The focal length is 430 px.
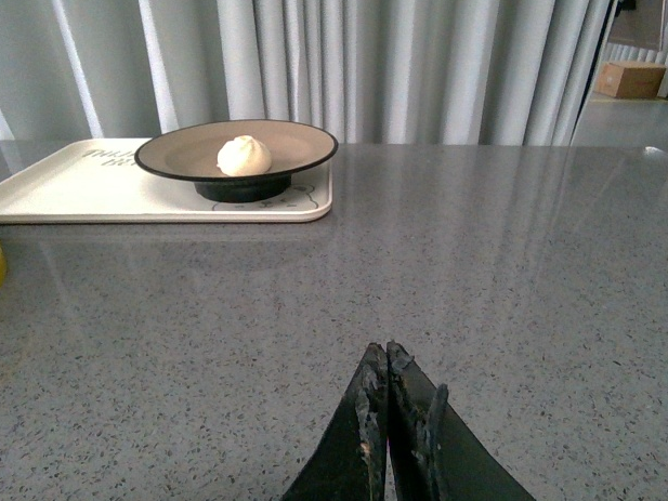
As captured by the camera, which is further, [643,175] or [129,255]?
[643,175]

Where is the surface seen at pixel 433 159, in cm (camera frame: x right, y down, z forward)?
(14.8, -13.5, 64.0)

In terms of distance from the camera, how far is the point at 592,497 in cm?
19.1

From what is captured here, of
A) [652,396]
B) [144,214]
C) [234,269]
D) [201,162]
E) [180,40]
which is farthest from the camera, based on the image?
[180,40]

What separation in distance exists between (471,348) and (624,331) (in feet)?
0.371

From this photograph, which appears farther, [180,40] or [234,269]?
[180,40]

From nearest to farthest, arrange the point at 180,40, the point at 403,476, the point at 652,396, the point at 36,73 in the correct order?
the point at 403,476, the point at 652,396, the point at 180,40, the point at 36,73

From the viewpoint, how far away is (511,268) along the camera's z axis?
0.365 meters

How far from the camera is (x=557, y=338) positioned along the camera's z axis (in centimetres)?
28.7

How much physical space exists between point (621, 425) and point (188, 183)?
0.485m

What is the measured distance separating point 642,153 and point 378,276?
1.915 ft

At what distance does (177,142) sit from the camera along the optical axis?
1.761ft

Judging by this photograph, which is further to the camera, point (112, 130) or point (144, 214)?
point (112, 130)

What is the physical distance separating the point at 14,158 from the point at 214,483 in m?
0.641

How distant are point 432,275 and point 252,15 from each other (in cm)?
47.2

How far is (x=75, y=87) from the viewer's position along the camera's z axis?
0.693 m

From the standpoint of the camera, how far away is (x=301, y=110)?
26.41 inches

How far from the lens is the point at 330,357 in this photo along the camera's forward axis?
26.9 cm

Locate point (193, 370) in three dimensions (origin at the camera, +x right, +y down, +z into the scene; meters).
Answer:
(-0.085, 0.073, 0.259)

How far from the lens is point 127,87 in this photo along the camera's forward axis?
0.686 metres

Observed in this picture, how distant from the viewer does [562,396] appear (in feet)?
0.796

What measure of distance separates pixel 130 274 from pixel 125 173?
0.855 ft

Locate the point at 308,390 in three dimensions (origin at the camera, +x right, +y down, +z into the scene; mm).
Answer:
(-15, 80, 246)
